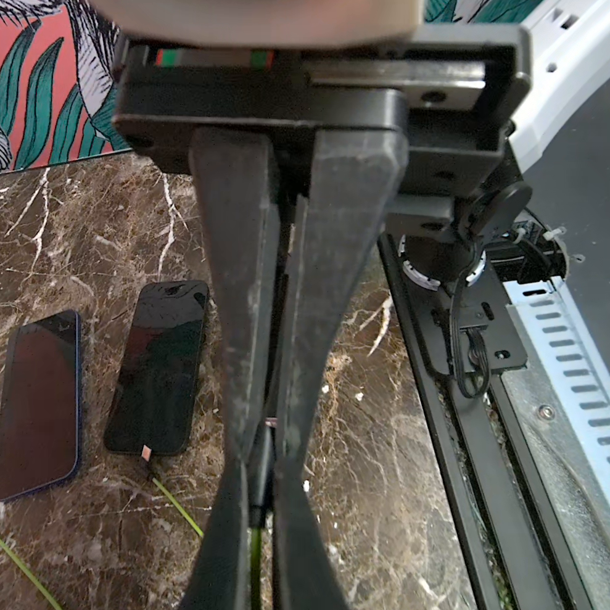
Need the left-right offset of the dark phone at x=150, y=419 wrt the fingertips. A rough figure will do.
Answer: left by 9 centimeters
After a 30 centimeters push forward along its pointing axis, is the end effector still shy of the dark phone at x=150, y=419? Answer yes or no.
Answer: no
